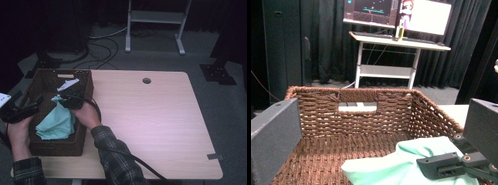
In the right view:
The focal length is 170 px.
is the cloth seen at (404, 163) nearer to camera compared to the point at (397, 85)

yes

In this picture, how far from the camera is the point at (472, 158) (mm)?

Its depth is about 154 millimetres.

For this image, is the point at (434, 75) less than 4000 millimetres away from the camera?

yes

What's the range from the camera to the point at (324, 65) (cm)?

Roughly 220.7 centimetres from the viewpoint.

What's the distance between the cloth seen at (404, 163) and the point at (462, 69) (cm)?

302.5 centimetres or so.

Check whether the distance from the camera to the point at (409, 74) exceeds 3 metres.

no

